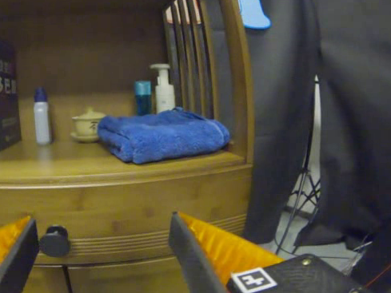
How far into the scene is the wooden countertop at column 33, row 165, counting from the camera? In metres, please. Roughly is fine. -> Roughly 0.32 metres from the viewpoint.
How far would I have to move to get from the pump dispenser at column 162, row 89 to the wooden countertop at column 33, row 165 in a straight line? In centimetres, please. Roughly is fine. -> That's roughly 35 centimetres.
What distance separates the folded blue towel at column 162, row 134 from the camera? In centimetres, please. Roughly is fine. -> Looks like 35 centimetres.
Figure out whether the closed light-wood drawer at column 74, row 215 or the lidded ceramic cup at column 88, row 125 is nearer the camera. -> The closer one is the closed light-wood drawer.
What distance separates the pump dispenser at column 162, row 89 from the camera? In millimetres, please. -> Its depth is about 576 millimetres.
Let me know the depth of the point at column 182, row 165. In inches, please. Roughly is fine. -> 14 inches.
